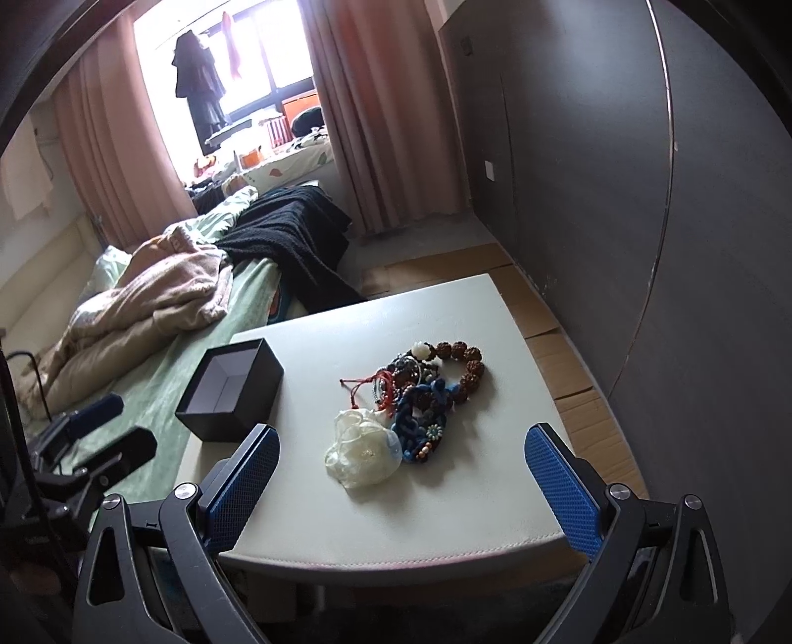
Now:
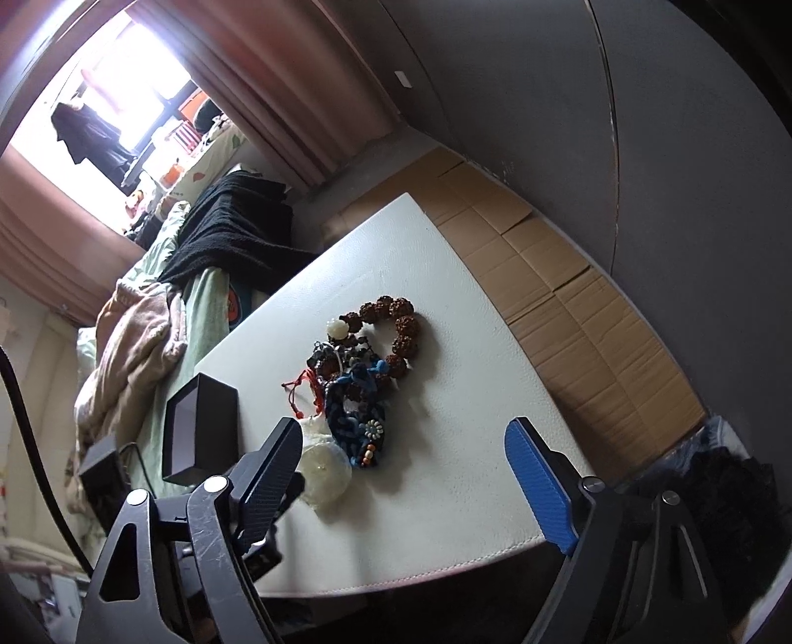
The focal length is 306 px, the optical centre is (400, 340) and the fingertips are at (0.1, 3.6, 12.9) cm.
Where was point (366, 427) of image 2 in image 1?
[427, 429]
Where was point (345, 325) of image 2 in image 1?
[428, 350]
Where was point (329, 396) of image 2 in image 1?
[405, 396]
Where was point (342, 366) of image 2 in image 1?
[420, 378]
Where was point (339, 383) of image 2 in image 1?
[418, 389]
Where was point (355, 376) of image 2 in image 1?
[435, 387]
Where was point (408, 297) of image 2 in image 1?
[476, 349]
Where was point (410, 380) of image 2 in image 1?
[466, 407]
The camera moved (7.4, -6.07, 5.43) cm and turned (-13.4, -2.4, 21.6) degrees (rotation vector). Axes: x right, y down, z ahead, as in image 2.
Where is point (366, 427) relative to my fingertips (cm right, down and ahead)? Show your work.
Match in image 1: (427, 429)
Lens distortion: small
With the camera's turn undone = (427, 429) rotated by (13.4, 2.4, -21.6) degrees = (456, 339)
Disparity in x = 456 - 366 = 90 px
Pixels from centre = 456 - 400 = 56 px
Depth = (focal length * move right - pixels from centre * move ahead) / disparity = (306 * 7.4 - 56 * 5.43) / 90 = (2264.4 - 304.08) / 90 = 1960.32 / 90 = 21.8 cm
Right of the camera = (x - centre x) * depth / focal length = (366 - 400) * 21.8 / 306 = -2.4 cm
Down from the camera = (y - centre y) * depth / focal length = (427 - 340) * 21.8 / 306 = 6.2 cm
Offset = (right, down, depth) - fingertips = (-2.4, 6.2, 21.8) - (0.1, 3.6, 12.9) = (-2.5, 2.6, 8.9) cm
Is that point where the fingertips would close? no
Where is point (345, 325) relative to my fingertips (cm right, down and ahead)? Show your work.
Match in image 1: (428, 350)
Lens distortion: small
With the camera's turn undone = (428, 350) rotated by (13.4, 2.4, -21.6) degrees = (430, 265)
Disparity in x = 430 - 345 = 85 px
Pixels from centre = 430 - 400 = 30 px
Depth = (focal length * move right - pixels from centre * move ahead) / disparity = (306 * 7.4 - 30 * 5.43) / 85 = (2264.4 - 162.9) / 85 = 2101.5 / 85 = 24.7 cm
Right of the camera = (x - centre x) * depth / focal length = (345 - 400) * 24.7 / 306 = -4.4 cm
Down from the camera = (y - centre y) * depth / focal length = (325 - 340) * 24.7 / 306 = -1.2 cm
Offset = (right, down, depth) - fingertips = (-4.4, -1.2, 24.7) - (0.1, 3.6, 12.9) = (-4.5, -4.8, 11.8) cm
Is that point where the fingertips would close? no
